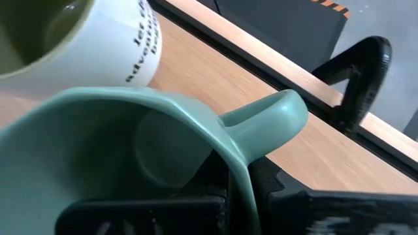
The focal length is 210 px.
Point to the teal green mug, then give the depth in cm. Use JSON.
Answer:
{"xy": [99, 150], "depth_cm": 10.5}

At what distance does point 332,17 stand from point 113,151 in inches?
50.58

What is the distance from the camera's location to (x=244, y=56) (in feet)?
0.657

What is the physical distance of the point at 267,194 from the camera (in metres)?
0.061

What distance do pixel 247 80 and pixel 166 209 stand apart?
14.6 centimetres

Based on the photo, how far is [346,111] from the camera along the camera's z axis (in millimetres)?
181

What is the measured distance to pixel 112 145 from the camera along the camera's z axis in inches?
4.42

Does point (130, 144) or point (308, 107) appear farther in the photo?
point (308, 107)

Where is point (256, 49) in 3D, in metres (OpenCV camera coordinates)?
(0.042, -0.065, 0.203)

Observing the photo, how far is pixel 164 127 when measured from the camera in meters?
0.121

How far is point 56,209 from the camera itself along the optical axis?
0.090m

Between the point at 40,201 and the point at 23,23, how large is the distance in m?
0.137

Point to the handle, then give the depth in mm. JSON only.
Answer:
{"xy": [265, 121], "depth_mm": 81}

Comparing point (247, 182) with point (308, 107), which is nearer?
point (247, 182)

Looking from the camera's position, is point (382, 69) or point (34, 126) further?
point (382, 69)

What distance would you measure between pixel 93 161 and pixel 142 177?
0.031 m

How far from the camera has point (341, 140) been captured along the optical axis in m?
0.164

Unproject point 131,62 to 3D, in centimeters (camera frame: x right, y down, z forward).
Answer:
(-4.7, -3.2, 12.3)

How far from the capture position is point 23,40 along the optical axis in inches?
5.92
